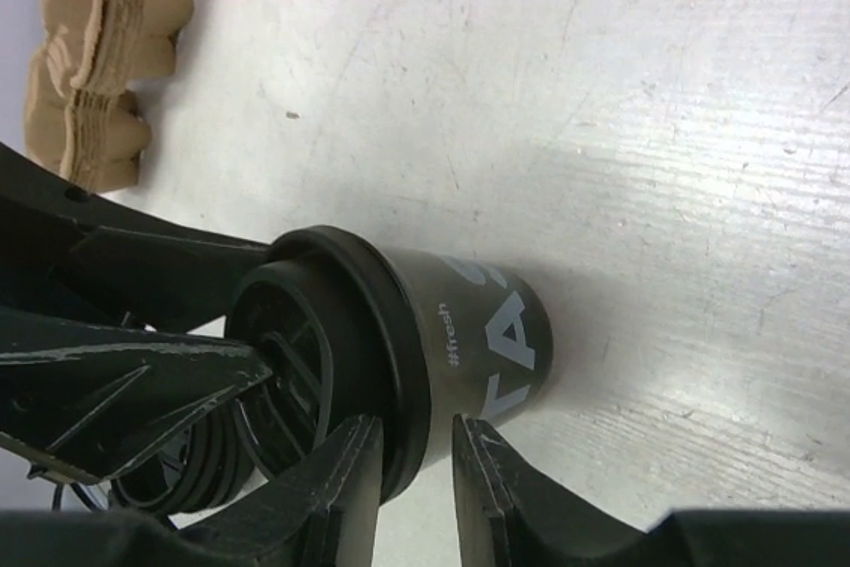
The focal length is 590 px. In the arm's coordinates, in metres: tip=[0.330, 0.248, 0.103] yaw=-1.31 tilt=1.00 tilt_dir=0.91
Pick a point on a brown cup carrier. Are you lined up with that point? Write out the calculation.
Brown cup carrier: at (112, 20)
Where the gripper would land if lowered straight down: (418, 398)
Gap right in the picture ≈ -0.290 m
Gap up in the picture ≈ 0.175 m
Picture right, in the arm's axes = (cos(yaw), sin(yaw)) = (cos(-1.31), sin(-1.31)) = (0.258, -0.966)
Picture up, in the arm's axes = (-sin(yaw), cos(yaw)) = (0.966, 0.258)
Move = gap right × picture right + gap up × picture up = -0.290 × (0.258, -0.966) + 0.175 × (0.966, 0.258) = (0.094, 0.325) m
New position = tip + move = (0.330, 0.248) + (0.094, 0.325) = (0.424, 0.573) m
Length of the move = √(0.094² + 0.325²) = 0.338 m
Lined up (within 0.02 m)? 0.338 ≥ 0.02, so no
